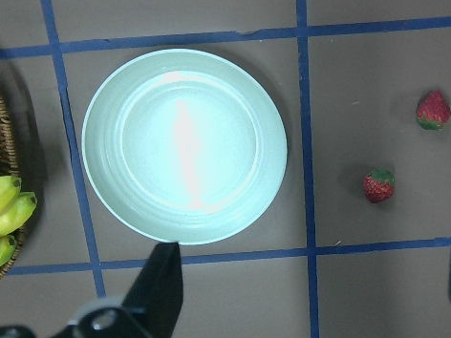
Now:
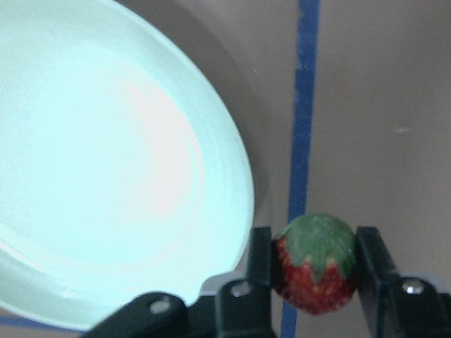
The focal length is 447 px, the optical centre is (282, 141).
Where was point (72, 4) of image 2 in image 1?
[197, 61]
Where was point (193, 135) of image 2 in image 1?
[254, 119]
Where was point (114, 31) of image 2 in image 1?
[216, 72]
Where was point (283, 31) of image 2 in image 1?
[292, 63]
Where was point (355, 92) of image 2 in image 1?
[330, 88]
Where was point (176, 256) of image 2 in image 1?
[248, 192]
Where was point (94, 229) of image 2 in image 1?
[201, 184]
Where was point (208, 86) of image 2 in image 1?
[263, 90]
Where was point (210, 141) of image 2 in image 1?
[263, 121]
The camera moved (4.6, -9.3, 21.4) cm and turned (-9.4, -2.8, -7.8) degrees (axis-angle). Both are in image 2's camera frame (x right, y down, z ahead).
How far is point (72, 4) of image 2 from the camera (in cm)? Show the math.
Match in image 1: (197, 61)
Lens distortion: small
Corrected for the turn = (197, 61) rotated by (9.4, 2.8, 7.8) degrees = (233, -27)
Disparity in x = 233 - 72 = 161 px
Pixels from centre = 233 - 282 = -49 px
Depth = (focal length × move right - pixels from centre × move ahead) / disparity = (447 × 4.6 - (-49) × 21.4) / 161 = (2056.2 - (-1048.6)) / 161 = 3104.8 / 161 = 19.3 cm
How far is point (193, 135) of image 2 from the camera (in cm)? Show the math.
Match in image 1: (254, 119)
Lens distortion: small
Corrected for the turn = (254, 119) rotated by (9.4, 2.8, 7.8) degrees = (284, 42)
Disparity in y = 42 - 135 = -93 px
Pixels from centre = 42 - 141 = -99 px
Depth = (focal length × move down - pixels from centre × move ahead) / disparity = (447 × (-9.3) - (-99) × 21.4) / (-93) = (-4157.1 - (-2118.6)) / (-93) = -2038.5 / (-93) = 21.9 cm
